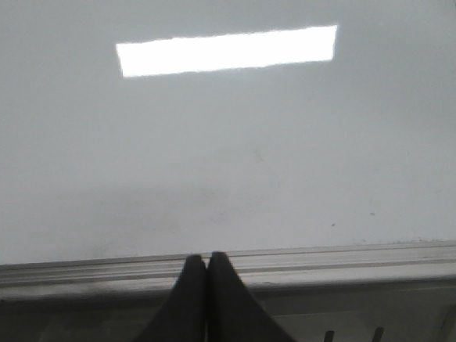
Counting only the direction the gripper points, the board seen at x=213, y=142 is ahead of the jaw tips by 12 centimetres.
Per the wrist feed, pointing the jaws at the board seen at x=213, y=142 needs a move up.
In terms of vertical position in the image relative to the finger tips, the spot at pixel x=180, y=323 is further down.
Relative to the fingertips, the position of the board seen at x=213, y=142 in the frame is higher.
